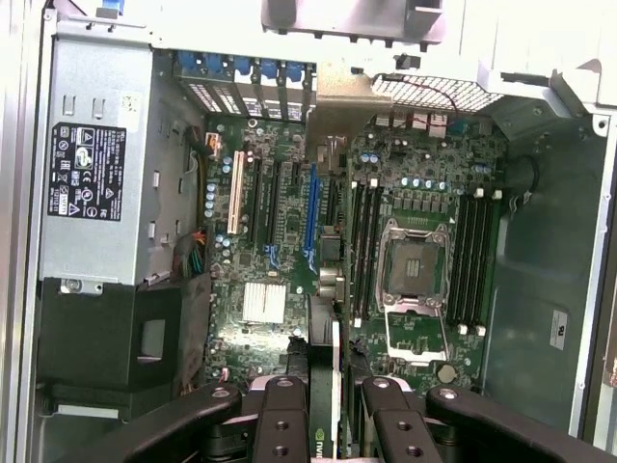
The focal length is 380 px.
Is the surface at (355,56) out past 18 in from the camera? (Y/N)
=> N
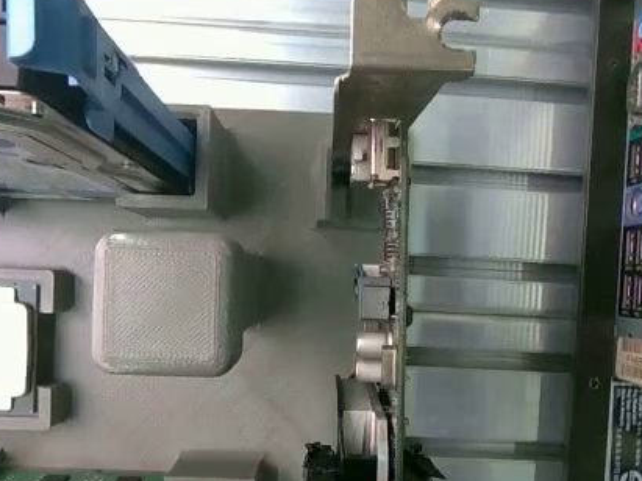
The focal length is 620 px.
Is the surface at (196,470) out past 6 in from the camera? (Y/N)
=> Y
